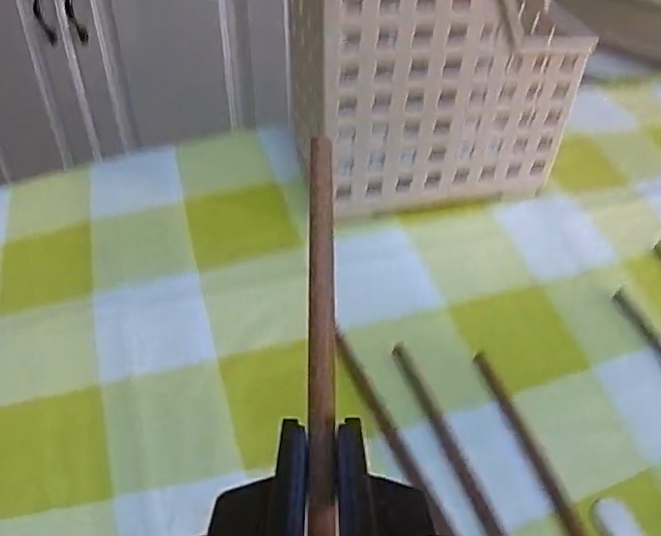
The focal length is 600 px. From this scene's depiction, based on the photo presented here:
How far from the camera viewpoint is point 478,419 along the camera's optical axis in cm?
25.2

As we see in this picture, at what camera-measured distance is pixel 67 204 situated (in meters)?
0.344

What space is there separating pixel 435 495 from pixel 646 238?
216 millimetres

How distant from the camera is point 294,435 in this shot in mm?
117

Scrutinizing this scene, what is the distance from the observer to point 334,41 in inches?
9.64

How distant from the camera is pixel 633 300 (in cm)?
29.9

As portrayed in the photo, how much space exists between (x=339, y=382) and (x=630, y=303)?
0.539 ft

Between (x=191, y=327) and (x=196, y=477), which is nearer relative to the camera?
(x=196, y=477)

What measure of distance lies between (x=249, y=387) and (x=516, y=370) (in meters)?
0.124

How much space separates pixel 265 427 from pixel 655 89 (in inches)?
17.78

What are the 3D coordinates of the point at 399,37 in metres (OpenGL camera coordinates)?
(0.031, 0.103, -0.251)

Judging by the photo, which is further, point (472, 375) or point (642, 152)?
point (642, 152)

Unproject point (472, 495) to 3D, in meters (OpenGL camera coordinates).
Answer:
(0.058, -0.092, -0.226)

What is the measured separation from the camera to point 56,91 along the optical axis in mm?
932

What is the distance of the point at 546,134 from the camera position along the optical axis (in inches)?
12.47

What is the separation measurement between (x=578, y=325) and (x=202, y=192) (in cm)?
22.5

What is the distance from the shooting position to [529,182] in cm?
34.4

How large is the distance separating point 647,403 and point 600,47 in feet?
1.505

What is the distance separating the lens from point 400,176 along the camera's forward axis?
12.45 inches

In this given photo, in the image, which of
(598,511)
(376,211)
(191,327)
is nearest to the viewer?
(598,511)

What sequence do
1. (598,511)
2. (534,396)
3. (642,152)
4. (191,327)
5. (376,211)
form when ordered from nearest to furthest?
(598,511) < (534,396) < (191,327) < (376,211) < (642,152)

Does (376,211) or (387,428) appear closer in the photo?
(387,428)

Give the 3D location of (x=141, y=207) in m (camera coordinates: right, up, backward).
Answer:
(-0.112, 0.036, -0.341)
